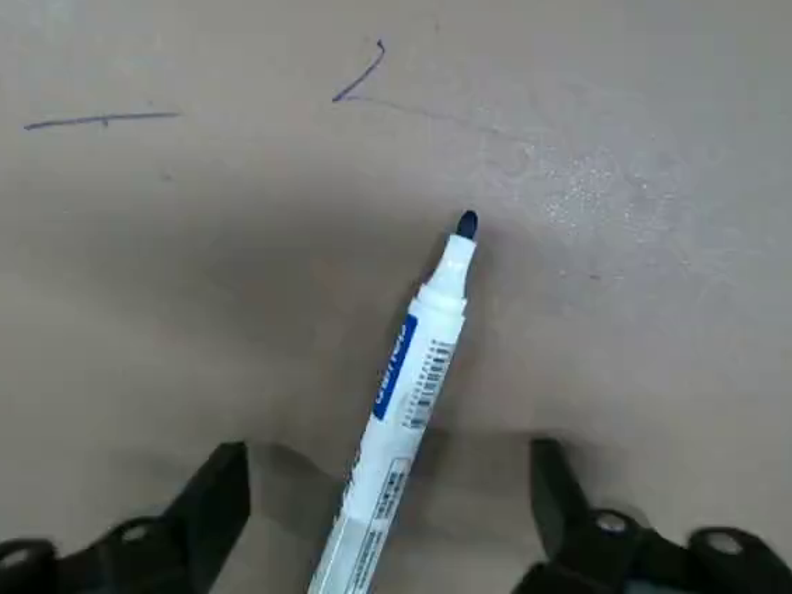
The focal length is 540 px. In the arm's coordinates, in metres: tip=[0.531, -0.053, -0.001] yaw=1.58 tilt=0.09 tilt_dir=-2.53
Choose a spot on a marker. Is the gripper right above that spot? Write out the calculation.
Marker: at (408, 391)
Going straight down, the gripper lands at: (394, 450)
Offset right in the picture ≈ 0.005 m
Offset up in the picture ≈ 0.021 m
Picture right, in the arm's axes = (cos(yaw), sin(yaw)) = (cos(1.58), sin(1.58)) = (-0.009, 1.000)
Picture up, in the arm's axes = (-sin(yaw), cos(yaw)) = (-1.000, -0.009)
Move = offset right * picture right + offset up * picture up = 0.005 * (-0.009, 1.000) + 0.021 * (-1.000, -0.009) = (-0.021, 0.005) m
New position = tip + move = (0.531, -0.053) + (-0.021, 0.005) = (0.510, -0.048) m
Length of the move = sqrt((-0.021)^2 + 0.005^2) = 0.022 m
Lined up (within 0.02 m)? 0.022 >= 0.02, so no
